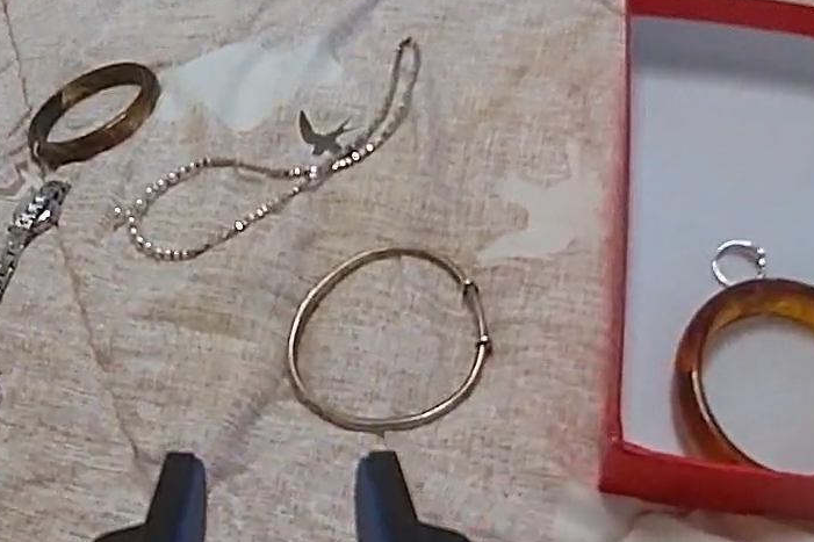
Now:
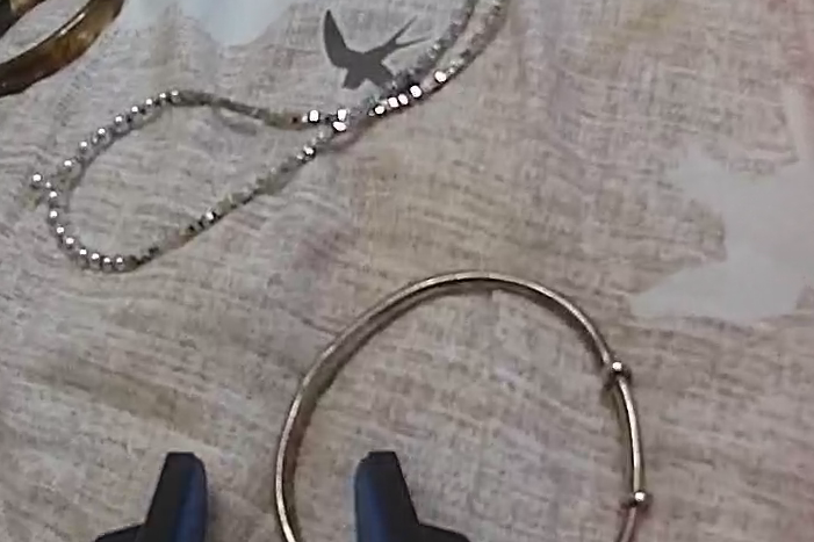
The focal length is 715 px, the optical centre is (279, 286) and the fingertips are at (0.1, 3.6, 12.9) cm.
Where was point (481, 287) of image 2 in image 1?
[395, 254]
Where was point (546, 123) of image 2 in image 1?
[428, 168]
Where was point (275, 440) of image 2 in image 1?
[286, 340]
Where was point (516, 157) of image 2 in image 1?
[411, 187]
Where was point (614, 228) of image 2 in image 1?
[467, 219]
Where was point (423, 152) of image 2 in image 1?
[360, 187]
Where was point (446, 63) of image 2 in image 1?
[372, 140]
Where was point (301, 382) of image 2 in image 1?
[298, 309]
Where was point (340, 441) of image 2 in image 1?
[322, 334]
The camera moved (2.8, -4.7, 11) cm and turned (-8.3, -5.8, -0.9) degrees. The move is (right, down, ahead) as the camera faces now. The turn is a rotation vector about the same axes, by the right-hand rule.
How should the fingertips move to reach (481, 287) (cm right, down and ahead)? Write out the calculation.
Match in image 1: (395, 254)
Lens distortion: small
Without the rotation = (395, 254) rotated by (8.3, 5.8, 0.9) degrees = (475, 149)
Shift in y = 149 - 287 = -138 px
Pixels from centre = 149 - 286 = -137 px
Depth = (focal length * move down - pixels from centre * move ahead) / shift = (715 * (-4.7) - (-137) * 11) / (-138) = (-3360.5 - (-1507)) / (-138) = -1853.5 / (-138) = 13.4 cm
Right of the camera = (x - centre x) * depth / focal length = (481 - 279) * 13.4 / 715 = 3.8 cm
Down from the camera = (y - centre y) * depth / focal length = (287 - 286) * 13.4 / 715 = 0.0 cm
Offset = (right, down, depth) - fingertips = (3.8, 0.0, 13.4) - (0.1, 3.6, 12.9) = (3.7, -3.6, 0.5) cm
If I closed now, would that point be between the fingertips? no
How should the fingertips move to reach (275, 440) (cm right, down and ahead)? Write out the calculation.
Match in image 1: (286, 340)
Lens distortion: small
Without the rotation = (286, 340) rotated by (8.3, 5.8, 0.9) degrees = (359, 237)
Shift in y = 237 - 440 = -203 px
Pixels from centre = 237 - 286 = -49 px
Depth = (focal length * move down - pixels from centre * move ahead) / shift = (715 * (-4.7) - (-49) * 11) / (-203) = (-3360.5 - (-539)) / (-203) = -2821.5 / (-203) = 13.9 cm
Right of the camera = (x - centre x) * depth / focal length = (275 - 279) * 13.9 / 715 = -0.1 cm
Down from the camera = (y - centre y) * depth / focal length = (440 - 286) * 13.9 / 715 = 3.0 cm
Offset = (right, down, depth) - fingertips = (-0.1, 3.0, 13.9) - (0.1, 3.6, 12.9) = (-0.2, -0.6, 1.0) cm
If I closed now, would that point be between the fingertips? maybe
